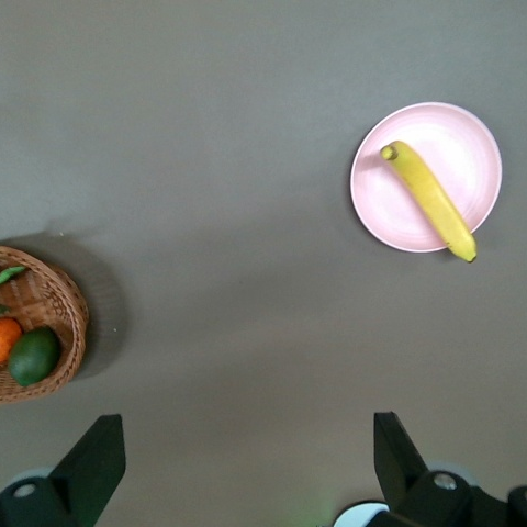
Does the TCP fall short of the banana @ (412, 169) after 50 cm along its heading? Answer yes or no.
no
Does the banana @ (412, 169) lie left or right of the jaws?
I'd say right.
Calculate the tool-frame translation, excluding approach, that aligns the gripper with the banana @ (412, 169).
You'd move 18.3 cm right and 13.6 cm up.
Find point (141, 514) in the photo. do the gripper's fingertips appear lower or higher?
In the photo, the gripper's fingertips appear higher than point (141, 514).
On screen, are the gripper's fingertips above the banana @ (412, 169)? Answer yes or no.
No.
